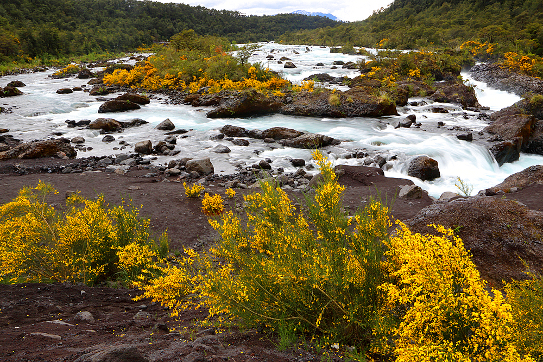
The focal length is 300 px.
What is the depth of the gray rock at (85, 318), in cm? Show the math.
Edges: (75, 315), (94, 320)
Actual size ~ 19.8 cm
Apparent size = sqrt((94 - 75)**2 + (320 - 315)**2) = 20 px
Distance = focal length * actual size / apparent size = 300 * 19.8 / 20 = 297.0 cm
